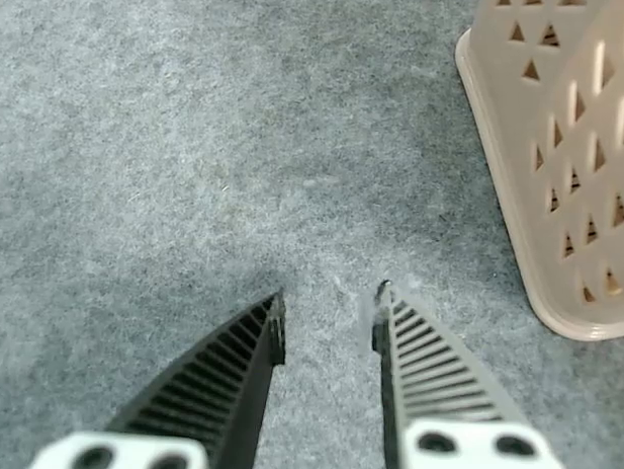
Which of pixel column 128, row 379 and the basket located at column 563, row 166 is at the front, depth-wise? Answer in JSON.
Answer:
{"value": "basket located at column 563, row 166"}
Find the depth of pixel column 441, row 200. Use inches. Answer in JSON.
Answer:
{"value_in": 7.4}
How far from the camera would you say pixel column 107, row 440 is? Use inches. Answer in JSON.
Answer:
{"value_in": 3.0}
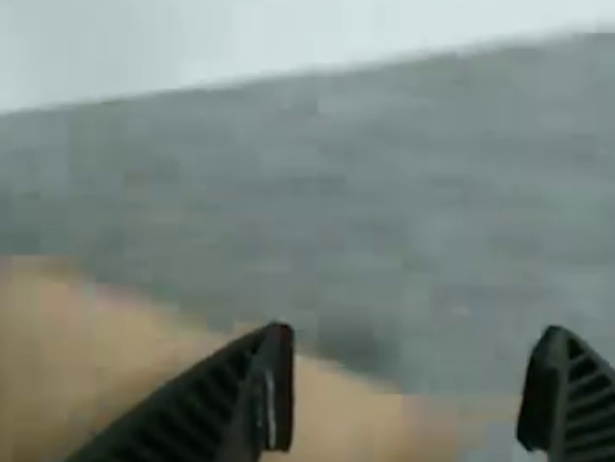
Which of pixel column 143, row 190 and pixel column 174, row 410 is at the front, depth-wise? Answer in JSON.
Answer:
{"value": "pixel column 174, row 410"}
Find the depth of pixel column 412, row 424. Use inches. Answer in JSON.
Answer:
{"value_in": 6.9}
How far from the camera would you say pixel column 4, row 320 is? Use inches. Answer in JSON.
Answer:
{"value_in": 8.1}
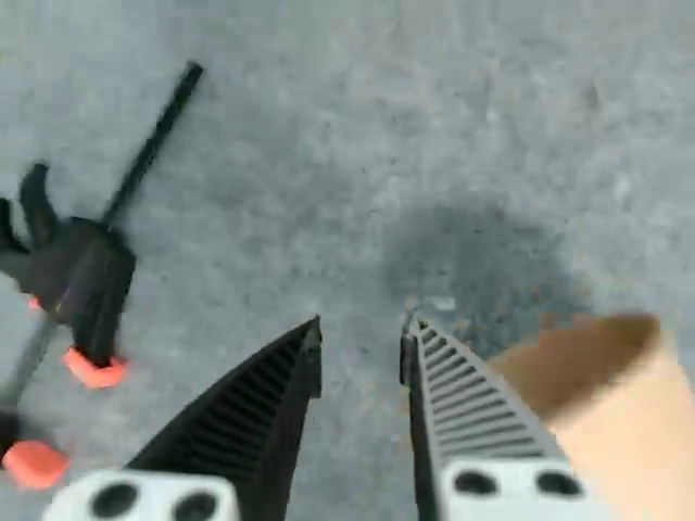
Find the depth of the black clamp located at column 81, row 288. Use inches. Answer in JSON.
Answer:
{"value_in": 7.6}
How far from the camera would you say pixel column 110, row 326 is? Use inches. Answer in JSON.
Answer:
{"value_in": 7.6}
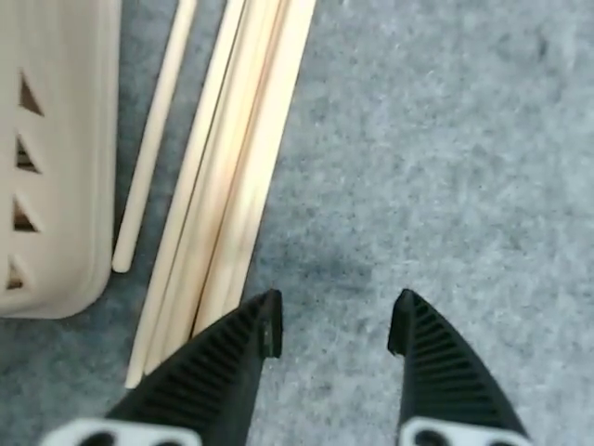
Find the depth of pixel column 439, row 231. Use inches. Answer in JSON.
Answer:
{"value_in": 5.6}
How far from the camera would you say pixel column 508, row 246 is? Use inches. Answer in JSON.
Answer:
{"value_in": 5.5}
